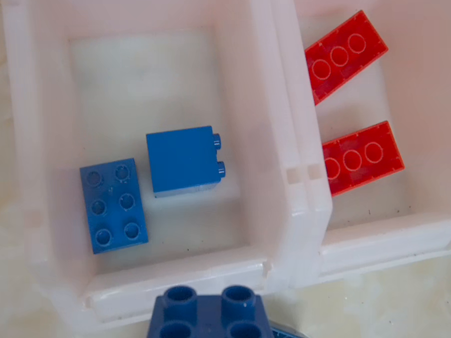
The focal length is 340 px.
width of the small blue studded plastic brick @ (184, 165)? Reply in plain English.
Around 1.5 in across.

